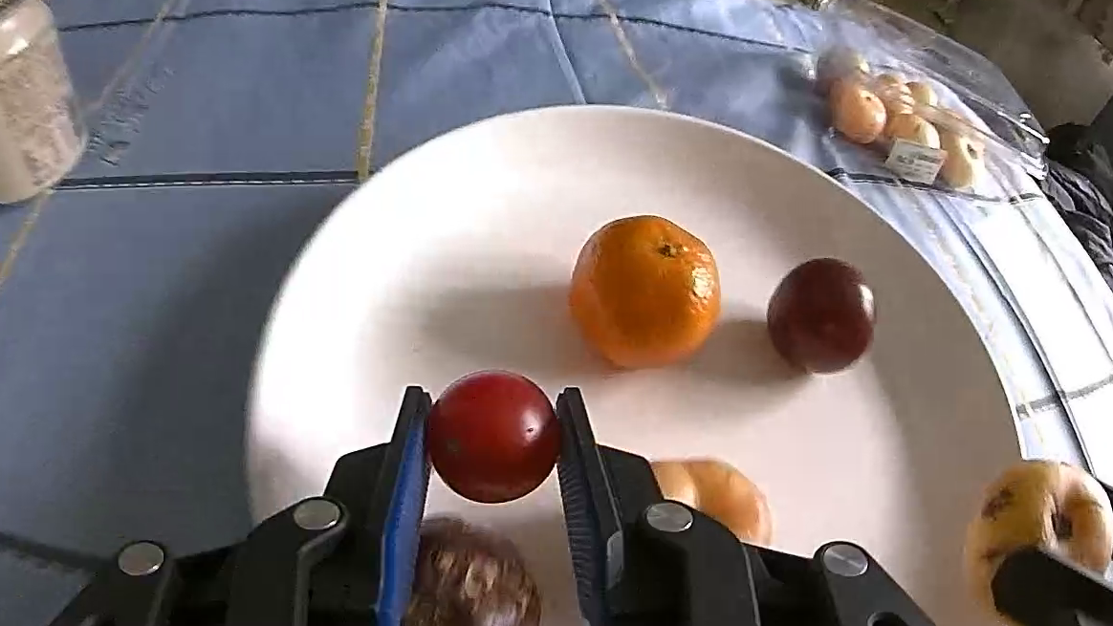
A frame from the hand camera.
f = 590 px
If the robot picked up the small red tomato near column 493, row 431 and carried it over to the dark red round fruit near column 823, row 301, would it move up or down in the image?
up
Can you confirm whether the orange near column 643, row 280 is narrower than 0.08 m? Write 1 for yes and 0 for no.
1
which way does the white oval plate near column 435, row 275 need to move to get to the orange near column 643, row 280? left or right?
right
